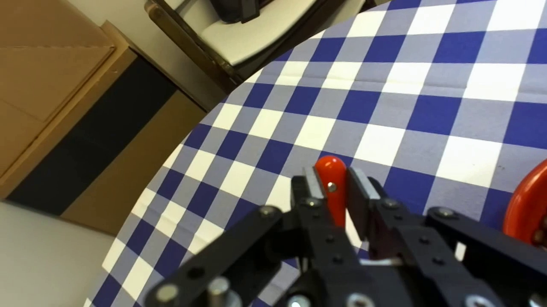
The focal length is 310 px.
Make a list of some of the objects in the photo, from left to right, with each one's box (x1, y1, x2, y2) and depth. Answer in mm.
cardboard box: [0, 0, 114, 174], 793 mm
cardboard box: [0, 22, 206, 235], 948 mm
wooden chair: [145, 0, 365, 94], 899 mm
red bowl: [503, 159, 547, 244], 212 mm

